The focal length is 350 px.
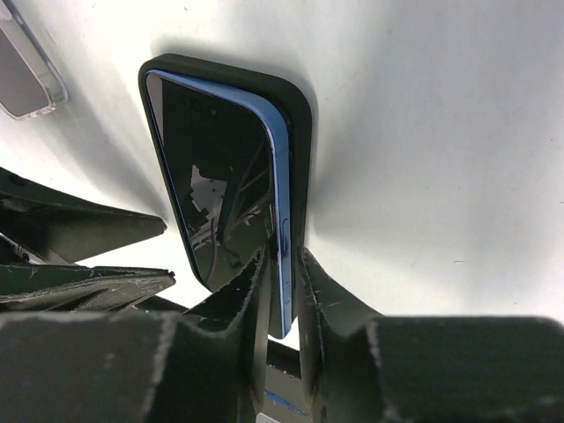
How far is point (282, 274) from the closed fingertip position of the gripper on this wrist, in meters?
0.015

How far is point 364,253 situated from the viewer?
150 mm

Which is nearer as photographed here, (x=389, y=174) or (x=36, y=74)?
(x=389, y=174)

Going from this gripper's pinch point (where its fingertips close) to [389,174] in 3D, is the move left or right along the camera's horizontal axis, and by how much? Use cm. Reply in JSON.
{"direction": "right", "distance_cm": 3.7}

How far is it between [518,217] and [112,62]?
0.574 ft

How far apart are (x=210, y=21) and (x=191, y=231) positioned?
110 mm

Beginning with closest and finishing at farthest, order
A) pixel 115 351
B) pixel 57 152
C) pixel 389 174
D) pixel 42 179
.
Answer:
pixel 115 351 < pixel 389 174 < pixel 57 152 < pixel 42 179

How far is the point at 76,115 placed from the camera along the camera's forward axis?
201mm

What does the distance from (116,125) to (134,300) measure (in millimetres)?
98

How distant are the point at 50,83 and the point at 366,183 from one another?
176mm

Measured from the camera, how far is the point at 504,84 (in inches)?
3.39

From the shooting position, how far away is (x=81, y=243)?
21.0cm

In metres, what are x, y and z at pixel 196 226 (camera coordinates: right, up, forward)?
(-0.049, -0.007, 0.187)

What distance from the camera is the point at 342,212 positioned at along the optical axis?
0.141m

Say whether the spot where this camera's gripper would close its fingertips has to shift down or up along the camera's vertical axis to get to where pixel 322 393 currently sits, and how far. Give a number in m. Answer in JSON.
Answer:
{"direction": "down", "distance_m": 0.018}

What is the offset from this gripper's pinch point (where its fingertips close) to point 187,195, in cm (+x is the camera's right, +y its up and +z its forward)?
(-4.8, 2.6, 2.4)

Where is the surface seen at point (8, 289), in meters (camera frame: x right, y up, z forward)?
(-0.118, -0.032, 0.144)

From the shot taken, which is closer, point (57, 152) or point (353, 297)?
point (353, 297)

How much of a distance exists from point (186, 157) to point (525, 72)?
0.414ft

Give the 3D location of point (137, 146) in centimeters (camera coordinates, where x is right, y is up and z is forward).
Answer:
(-8.2, 3.7, 18.9)

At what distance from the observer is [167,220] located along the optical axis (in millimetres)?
224

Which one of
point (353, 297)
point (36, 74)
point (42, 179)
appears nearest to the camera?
point (353, 297)

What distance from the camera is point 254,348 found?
0.257ft

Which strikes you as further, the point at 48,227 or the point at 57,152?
the point at 57,152

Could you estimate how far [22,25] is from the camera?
0.563ft

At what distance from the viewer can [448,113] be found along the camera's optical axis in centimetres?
9.7

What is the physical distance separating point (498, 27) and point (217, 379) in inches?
3.79
